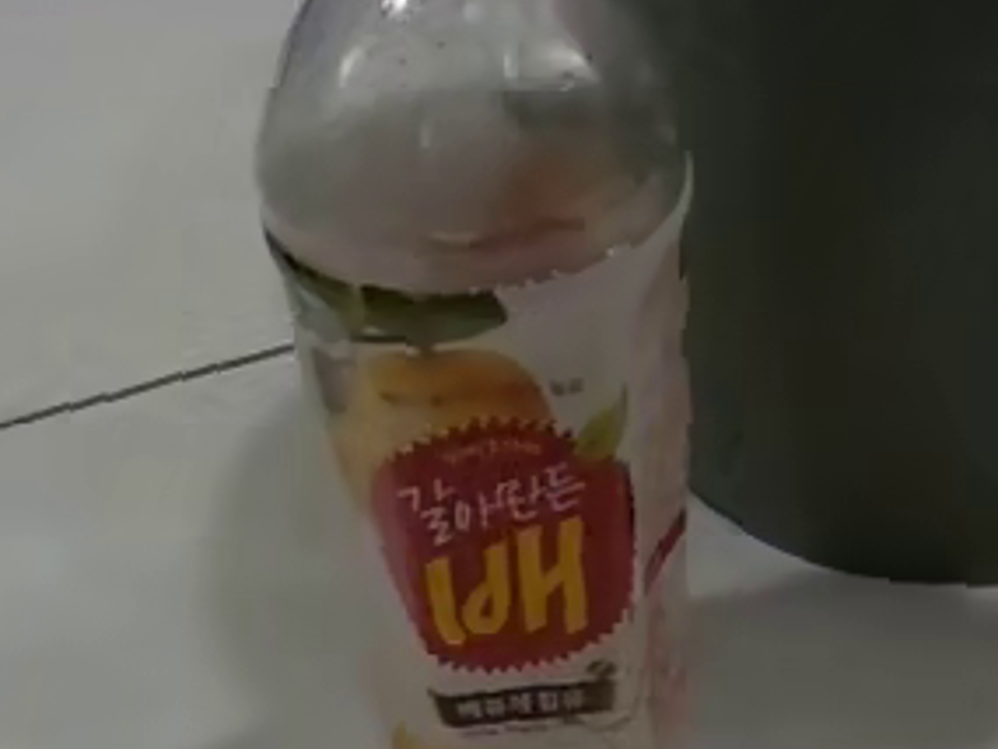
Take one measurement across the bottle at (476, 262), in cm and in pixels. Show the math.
Physical size ≈ 6.3 cm
Edge pixels: (292, 306), (684, 214)
Size in the image = sqrt((684 - 292)^2 + (306 - 214)^2) = 403 px
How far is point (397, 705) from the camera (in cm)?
27.7
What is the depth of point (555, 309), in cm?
20.4
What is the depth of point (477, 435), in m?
0.22
